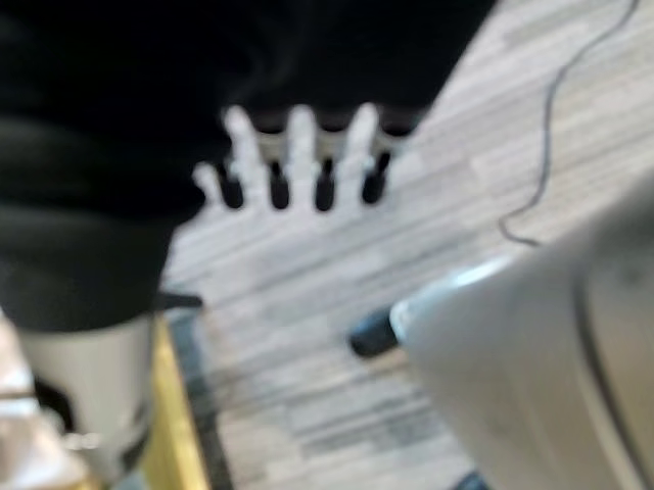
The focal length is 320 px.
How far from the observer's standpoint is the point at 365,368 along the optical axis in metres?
0.57

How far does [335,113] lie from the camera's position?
4.02 inches

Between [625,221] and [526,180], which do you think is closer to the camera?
[625,221]

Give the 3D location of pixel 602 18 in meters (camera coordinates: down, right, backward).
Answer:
(-0.431, 0.518, -0.560)

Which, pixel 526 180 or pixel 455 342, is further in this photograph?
pixel 526 180

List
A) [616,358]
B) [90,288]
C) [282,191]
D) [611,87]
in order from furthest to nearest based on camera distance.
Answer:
[611,87]
[282,191]
[616,358]
[90,288]

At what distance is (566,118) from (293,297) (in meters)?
0.57

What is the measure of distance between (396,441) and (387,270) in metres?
0.29

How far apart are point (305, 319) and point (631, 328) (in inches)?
21.28

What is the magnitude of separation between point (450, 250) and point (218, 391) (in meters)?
0.51

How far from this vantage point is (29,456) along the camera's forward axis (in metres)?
0.31

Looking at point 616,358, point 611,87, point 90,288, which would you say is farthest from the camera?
point 611,87

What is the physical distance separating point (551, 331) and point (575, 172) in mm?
581

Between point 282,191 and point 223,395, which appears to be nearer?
point 282,191

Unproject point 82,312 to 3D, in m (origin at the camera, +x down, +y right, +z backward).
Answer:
(0.011, -0.047, -0.066)

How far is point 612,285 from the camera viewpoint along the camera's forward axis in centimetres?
9.7

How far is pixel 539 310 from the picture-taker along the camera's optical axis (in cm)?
11.8

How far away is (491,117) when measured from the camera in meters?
0.58

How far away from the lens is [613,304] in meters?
0.10

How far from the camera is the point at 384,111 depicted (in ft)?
0.33

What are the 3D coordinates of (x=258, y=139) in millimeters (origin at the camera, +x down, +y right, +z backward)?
(-47, -21, -125)

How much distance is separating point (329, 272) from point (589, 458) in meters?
0.52

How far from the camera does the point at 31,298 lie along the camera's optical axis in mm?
61
